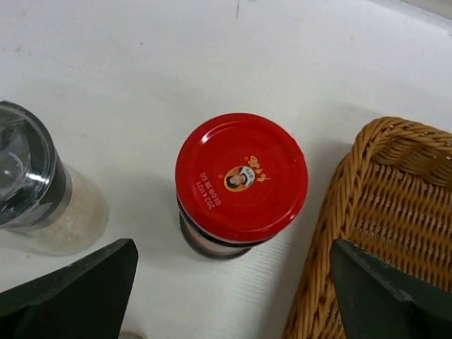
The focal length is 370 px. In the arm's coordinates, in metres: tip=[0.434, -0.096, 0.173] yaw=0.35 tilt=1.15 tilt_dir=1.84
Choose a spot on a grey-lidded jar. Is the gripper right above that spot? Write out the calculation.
Grey-lidded jar: at (9, 182)
Going straight down, the gripper lands at: (201, 277)
Offset right in the picture ≈ -0.098 m
Offset up in the picture ≈ 0.030 m
Picture right, in the arm's axes = (cos(yaw), sin(yaw)) = (cos(0.35), sin(0.35)) = (0.939, 0.343)
Picture up, in the arm's axes = (-sin(yaw), cos(yaw)) = (-0.343, 0.939)
Move = offset right × picture right + offset up × picture up = -0.098 × (0.939, 0.343) + 0.030 × (-0.343, 0.939) = (-0.102, -0.005) m
New position = tip + move = (0.434, -0.096) + (-0.102, -0.005) = (0.332, -0.101) m
Length of the move = √((-0.102)² + (-0.005)²) = 0.102 m
Lined up (within 0.02 m)? 0.102 ≥ 0.02, so no
